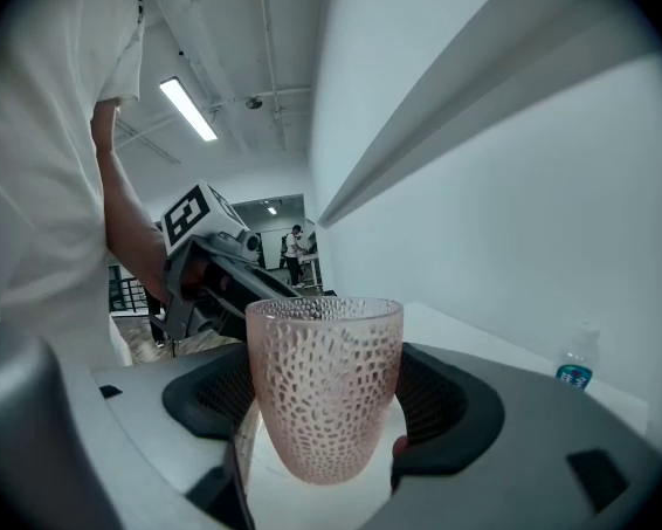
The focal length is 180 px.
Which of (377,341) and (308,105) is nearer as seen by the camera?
(377,341)

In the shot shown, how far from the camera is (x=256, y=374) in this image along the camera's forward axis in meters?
0.068

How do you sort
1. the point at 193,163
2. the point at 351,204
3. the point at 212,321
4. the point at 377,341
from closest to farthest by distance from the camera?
the point at 377,341 < the point at 212,321 < the point at 351,204 < the point at 193,163

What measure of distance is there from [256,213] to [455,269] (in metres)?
5.076

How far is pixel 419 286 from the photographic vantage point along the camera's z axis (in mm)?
798

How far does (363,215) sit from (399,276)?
2.079ft

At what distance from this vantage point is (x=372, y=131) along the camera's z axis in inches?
24.85

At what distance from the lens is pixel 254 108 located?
1.567m

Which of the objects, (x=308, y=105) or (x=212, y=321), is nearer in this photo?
(x=212, y=321)

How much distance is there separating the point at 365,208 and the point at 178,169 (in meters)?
4.001

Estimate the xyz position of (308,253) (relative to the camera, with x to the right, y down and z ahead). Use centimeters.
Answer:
(-57.8, -29.5, 441.8)

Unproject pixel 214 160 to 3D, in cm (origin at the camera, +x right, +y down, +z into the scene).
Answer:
(-233.5, -208.1, 281.0)

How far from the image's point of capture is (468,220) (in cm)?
47.1

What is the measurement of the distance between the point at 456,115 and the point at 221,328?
78.6 cm

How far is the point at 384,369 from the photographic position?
0.066 meters

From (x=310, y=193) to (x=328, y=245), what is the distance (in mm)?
1089

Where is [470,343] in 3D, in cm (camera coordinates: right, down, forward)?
(37.5, 21.3, 38.7)

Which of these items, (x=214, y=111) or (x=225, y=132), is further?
(x=225, y=132)

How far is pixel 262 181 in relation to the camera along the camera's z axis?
121.81 inches

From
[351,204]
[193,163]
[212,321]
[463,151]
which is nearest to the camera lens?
[212,321]

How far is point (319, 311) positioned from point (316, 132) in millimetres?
2394

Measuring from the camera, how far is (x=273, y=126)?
95.16 inches

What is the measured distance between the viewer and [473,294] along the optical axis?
490 mm
